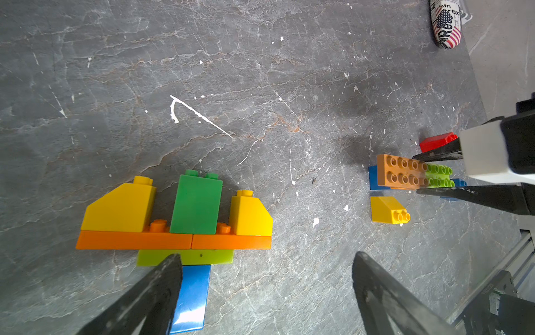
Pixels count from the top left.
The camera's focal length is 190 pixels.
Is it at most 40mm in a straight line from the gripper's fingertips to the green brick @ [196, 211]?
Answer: No.
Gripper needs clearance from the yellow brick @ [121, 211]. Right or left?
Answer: Right.
